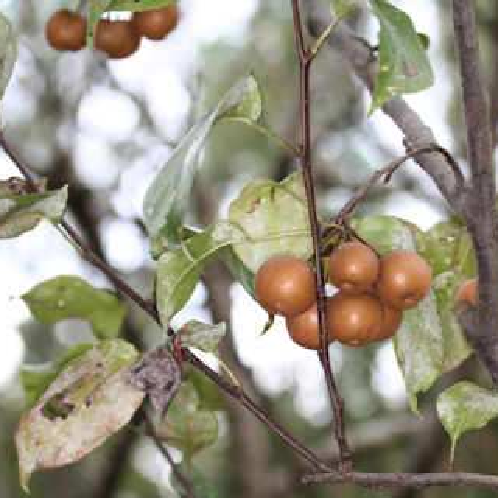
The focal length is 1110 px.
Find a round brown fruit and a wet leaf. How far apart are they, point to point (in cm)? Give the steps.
Round brown fruit: pixel (285, 285), depth ≈ 40.9 cm
Wet leaf: pixel (414, 319), depth ≈ 44.5 cm
Difference across the image ≈ 5.1 cm
Depth difference = 44.5 - 40.9 = 3.6 cm
Total distance = √(difference across the image² + depth difference²) = √(5.1² + 3.6²) = 6.2 cm
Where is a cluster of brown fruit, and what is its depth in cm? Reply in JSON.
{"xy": [354, 298], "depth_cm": 43.3}
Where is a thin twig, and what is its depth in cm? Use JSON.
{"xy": [439, 481], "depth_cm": 40.0}
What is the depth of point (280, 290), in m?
0.409
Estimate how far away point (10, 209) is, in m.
0.391
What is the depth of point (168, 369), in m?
0.401
